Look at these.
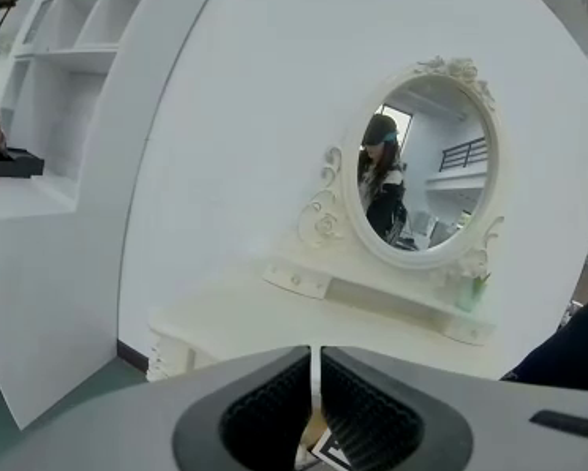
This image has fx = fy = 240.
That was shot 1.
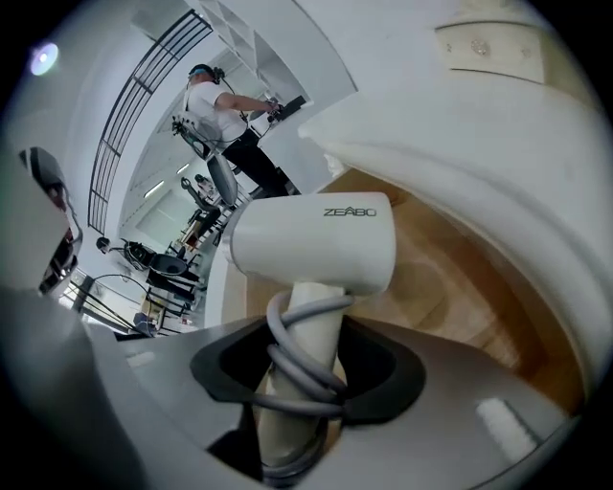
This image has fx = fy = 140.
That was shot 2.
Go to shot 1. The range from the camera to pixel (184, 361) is 39.3 cm.
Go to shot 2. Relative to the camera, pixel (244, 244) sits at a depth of 9.3 cm.
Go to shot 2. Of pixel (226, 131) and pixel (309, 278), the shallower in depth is pixel (309, 278).
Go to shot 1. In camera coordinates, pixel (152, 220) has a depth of 86.1 cm.
